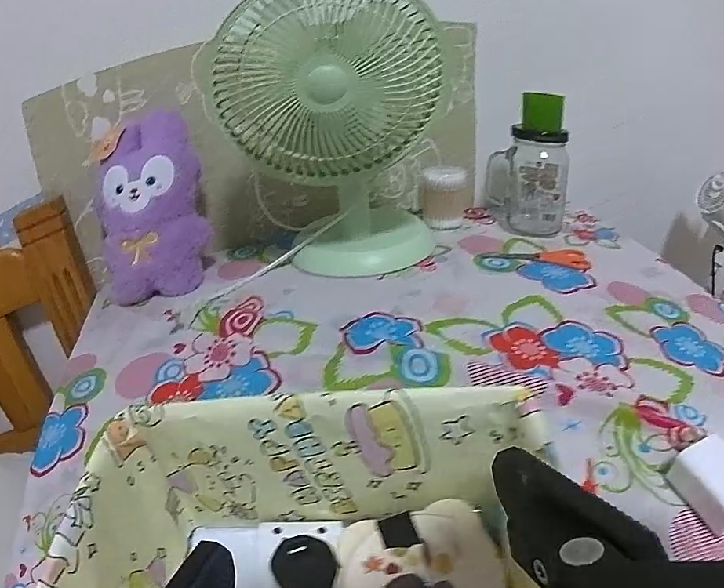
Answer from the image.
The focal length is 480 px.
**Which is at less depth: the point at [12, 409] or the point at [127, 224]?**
the point at [127, 224]

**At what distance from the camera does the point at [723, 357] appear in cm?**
35.1 centimetres

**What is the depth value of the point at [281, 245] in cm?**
61.9 centimetres

